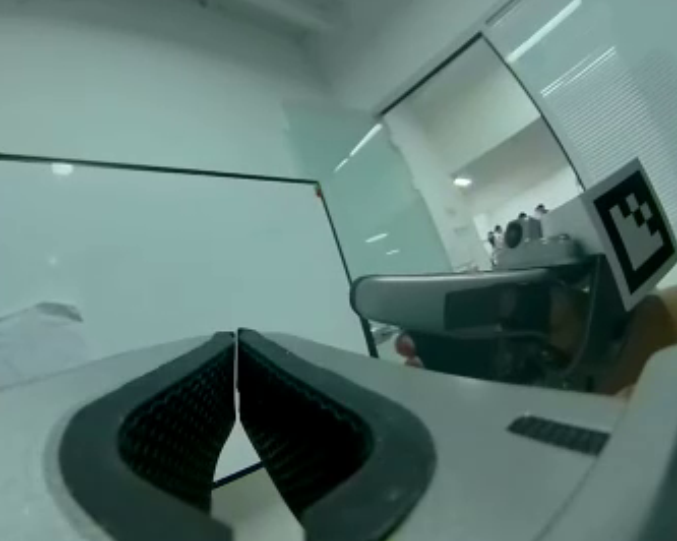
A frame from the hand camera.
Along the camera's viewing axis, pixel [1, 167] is 43 cm out.
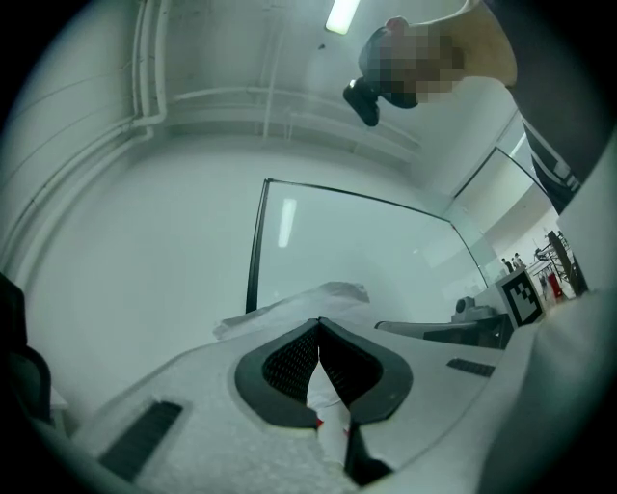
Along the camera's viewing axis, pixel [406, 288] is 36 cm out.
